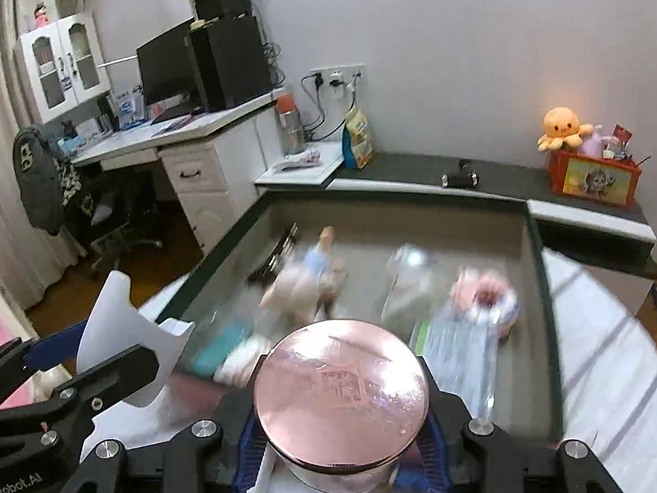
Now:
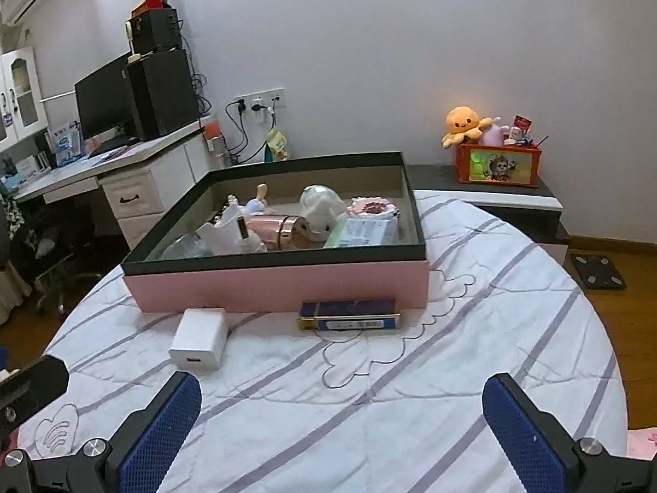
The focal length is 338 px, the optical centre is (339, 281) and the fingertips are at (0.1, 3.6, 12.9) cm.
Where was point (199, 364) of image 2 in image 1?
out of view
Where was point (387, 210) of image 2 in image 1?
[504, 304]
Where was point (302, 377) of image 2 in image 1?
out of view
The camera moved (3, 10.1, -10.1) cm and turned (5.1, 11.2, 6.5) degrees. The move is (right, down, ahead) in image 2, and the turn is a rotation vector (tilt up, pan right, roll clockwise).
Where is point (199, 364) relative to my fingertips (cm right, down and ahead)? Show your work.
In image 1: out of view, so can't triangulate
Estimated depth ≈ 23.9 cm
Right of the camera ≈ -10.8 cm
Down from the camera ≈ 6.4 cm
Offset = (right, down, depth) - fingertips = (-10.8, 6.4, 23.9) - (0.1, 3.6, 12.9) = (-10.9, 2.8, 11.0) cm
Is that point where the fingertips would close? no
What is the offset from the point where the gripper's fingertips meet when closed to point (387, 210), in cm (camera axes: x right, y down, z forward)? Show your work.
In image 1: (504, 304)
Lens distortion: large, but it mostly cancels out here
Without the rotation = (504, 304) rotated by (-5.1, -11.2, -6.5) degrees = (432, 318)
Disparity in y = 318 - 210 = 108 px
Pixels from centre = 318 - 281 = 37 px
Depth = (focal length * move down - pixels from centre * move ahead) / disparity = (338 * 10.1 - 37 * (-10.1)) / 108 = (3413.8 - (-373.7)) / 108 = 3787.5 / 108 = 35.1 cm
Right of the camera ≈ 5.0 cm
Down from the camera ≈ -7.5 cm
Offset = (right, down, depth) - fingertips = (5.0, -7.5, 35.1) - (0.1, 3.6, 12.9) = (4.9, -11.1, 22.2) cm
Is that point where the fingertips would close? no
